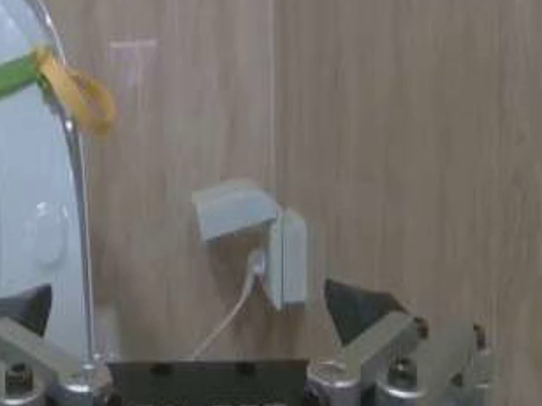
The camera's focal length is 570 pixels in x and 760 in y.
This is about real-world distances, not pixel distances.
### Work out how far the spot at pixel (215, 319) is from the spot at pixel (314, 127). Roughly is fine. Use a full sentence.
A straight line from the spot at pixel (215, 319) to the spot at pixel (314, 127) would be 31 centimeters long.

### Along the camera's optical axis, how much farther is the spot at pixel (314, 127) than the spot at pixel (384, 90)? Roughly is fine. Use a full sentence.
The spot at pixel (314, 127) is more remote from the camera than the spot at pixel (384, 90) by 19 centimeters.

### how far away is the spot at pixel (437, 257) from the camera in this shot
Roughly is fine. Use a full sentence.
The estimated depth of the spot at pixel (437, 257) from the camera is 49 centimeters.

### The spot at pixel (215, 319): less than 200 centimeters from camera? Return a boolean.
true

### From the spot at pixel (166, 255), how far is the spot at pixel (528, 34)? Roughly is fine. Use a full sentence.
Between the spot at pixel (166, 255) and the spot at pixel (528, 34), the distance is 64 centimeters.

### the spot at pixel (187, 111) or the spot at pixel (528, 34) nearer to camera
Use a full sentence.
The spot at pixel (187, 111) and the spot at pixel (528, 34) differ in depth, and the closer of them is the spot at pixel (528, 34).

